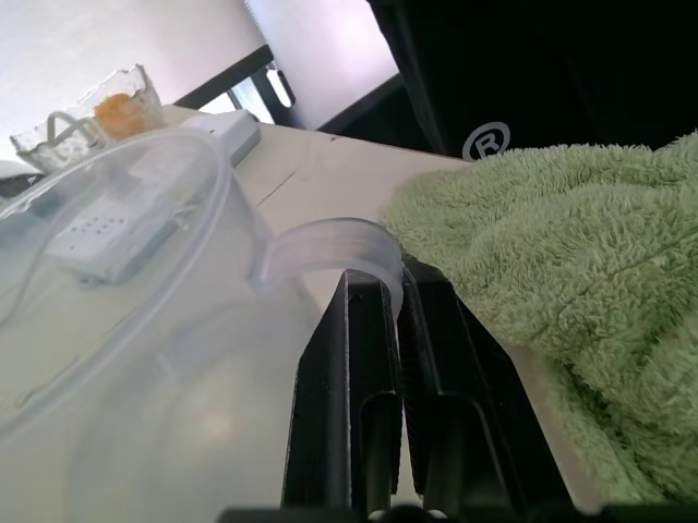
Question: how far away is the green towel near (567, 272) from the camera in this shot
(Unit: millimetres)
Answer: I'd say 108 millimetres.

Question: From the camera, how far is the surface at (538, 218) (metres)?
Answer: It's roughly 0.126 metres from the lens.

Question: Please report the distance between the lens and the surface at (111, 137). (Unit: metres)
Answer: It's roughly 0.481 metres from the lens.

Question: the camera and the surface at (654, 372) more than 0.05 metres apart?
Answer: yes

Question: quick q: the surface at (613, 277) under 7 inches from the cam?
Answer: yes

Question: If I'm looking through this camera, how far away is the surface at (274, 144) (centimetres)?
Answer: Its depth is about 37.1 centimetres.

